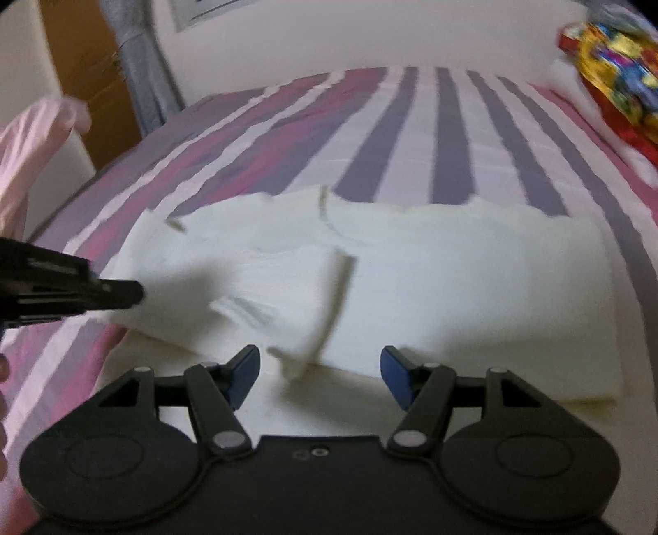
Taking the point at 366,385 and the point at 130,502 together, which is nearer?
the point at 130,502

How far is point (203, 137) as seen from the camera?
2.004 ft

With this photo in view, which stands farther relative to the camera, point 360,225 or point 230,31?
point 230,31

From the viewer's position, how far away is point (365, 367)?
173mm

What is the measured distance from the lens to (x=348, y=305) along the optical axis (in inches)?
8.12

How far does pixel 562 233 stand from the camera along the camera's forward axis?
0.674 ft

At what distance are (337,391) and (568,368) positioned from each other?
14.8 cm

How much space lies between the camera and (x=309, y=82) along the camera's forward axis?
2.769 ft

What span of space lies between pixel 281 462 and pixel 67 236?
24.61 inches

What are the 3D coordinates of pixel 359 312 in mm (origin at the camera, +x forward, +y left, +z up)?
(201, -24, -22)

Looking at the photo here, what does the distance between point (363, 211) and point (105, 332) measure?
274 millimetres

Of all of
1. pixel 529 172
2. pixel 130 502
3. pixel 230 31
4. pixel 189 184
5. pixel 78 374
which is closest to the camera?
pixel 130 502

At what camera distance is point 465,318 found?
18.1 cm

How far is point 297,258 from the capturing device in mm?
245

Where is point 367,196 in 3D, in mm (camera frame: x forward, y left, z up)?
(303, -44, 84)

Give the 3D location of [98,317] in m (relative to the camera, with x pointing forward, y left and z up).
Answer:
(0.251, 0.233, -0.040)

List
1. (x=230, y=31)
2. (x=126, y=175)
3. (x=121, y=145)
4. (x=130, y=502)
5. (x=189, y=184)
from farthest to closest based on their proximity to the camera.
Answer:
(x=121, y=145), (x=230, y=31), (x=126, y=175), (x=189, y=184), (x=130, y=502)

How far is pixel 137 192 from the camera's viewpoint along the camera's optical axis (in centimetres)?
47.1

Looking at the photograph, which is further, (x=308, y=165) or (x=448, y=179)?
(x=308, y=165)

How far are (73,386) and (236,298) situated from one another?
0.18 m

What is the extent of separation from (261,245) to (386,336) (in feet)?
0.45

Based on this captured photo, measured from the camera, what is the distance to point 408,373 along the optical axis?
9.7 cm

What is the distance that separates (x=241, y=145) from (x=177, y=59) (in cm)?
100.1
